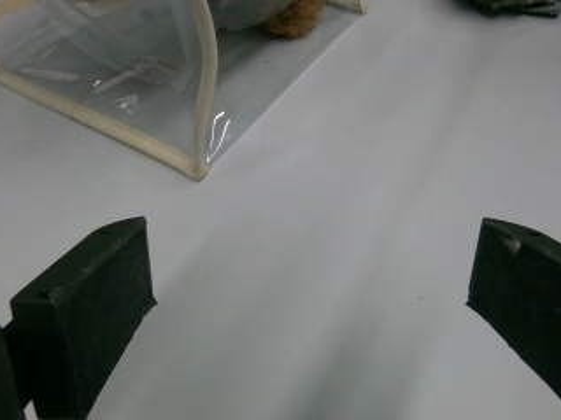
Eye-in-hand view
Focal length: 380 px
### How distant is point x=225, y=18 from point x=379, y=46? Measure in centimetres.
13.2 cm

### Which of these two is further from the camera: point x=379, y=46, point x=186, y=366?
Point x=379, y=46

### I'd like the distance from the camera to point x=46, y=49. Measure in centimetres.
31.2 cm

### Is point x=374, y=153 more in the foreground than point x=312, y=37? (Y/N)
Y

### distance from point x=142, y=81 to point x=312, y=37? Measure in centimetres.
14.9 cm

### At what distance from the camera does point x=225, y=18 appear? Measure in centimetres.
30.0 cm

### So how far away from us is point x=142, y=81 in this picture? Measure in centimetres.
29.1 cm

